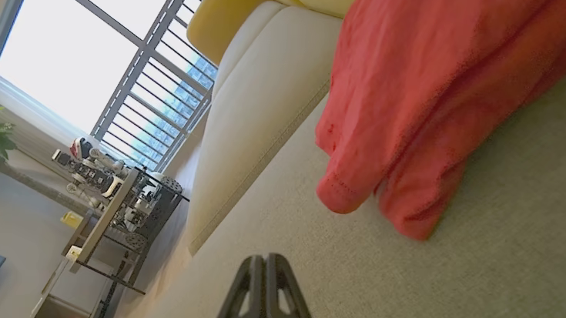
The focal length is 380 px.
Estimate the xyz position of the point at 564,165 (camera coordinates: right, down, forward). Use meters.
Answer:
(0.125, 0.003, 0.176)

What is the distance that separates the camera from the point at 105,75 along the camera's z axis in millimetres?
4047

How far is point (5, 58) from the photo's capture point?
388.5cm

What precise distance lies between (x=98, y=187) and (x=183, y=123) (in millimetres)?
1443

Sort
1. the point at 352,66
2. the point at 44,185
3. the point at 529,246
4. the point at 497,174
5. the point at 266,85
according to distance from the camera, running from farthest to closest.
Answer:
1. the point at 44,185
2. the point at 266,85
3. the point at 352,66
4. the point at 497,174
5. the point at 529,246

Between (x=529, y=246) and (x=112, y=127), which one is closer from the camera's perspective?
(x=529, y=246)

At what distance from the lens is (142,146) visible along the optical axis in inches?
170.38

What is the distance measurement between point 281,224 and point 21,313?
118.29 inches

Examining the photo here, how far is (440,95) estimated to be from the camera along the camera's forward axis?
0.19 metres

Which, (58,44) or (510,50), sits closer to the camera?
(510,50)

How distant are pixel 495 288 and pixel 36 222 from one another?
150.76 inches

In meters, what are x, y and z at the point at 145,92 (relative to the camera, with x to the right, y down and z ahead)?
(-1.442, -0.694, 4.109)

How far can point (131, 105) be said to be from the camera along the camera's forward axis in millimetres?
4142

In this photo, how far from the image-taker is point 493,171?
0.666 ft

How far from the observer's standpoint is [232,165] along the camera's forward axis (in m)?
0.77

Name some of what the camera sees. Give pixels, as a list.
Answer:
- window (96, 56)

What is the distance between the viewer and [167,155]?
4354 millimetres

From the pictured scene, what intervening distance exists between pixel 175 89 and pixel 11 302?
253.0 centimetres
